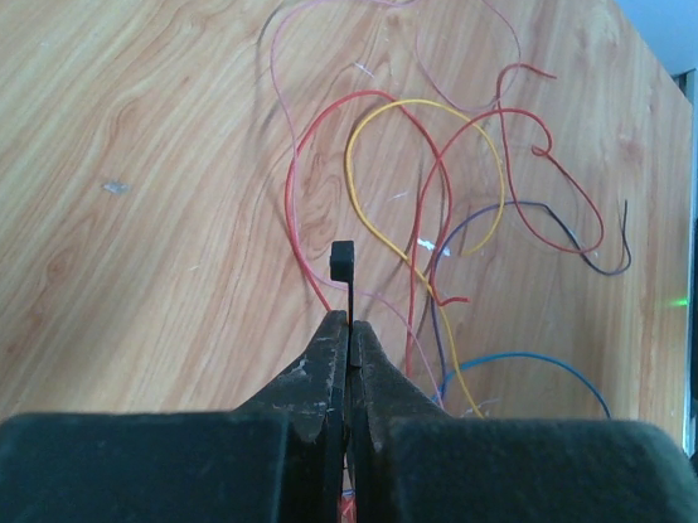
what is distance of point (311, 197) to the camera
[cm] approximately 23 centimeters
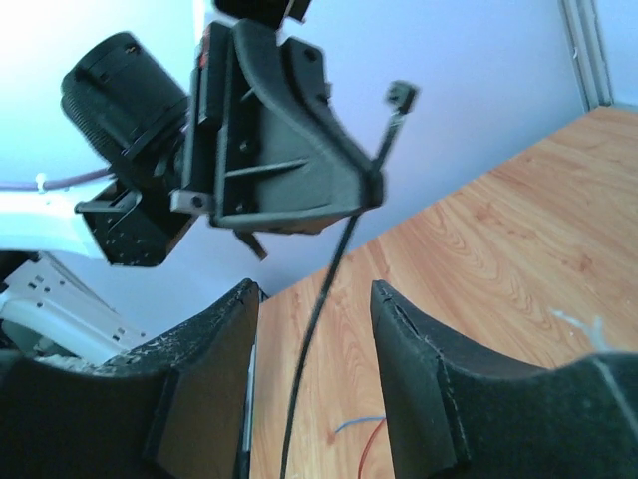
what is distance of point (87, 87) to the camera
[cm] approximately 23 centimeters
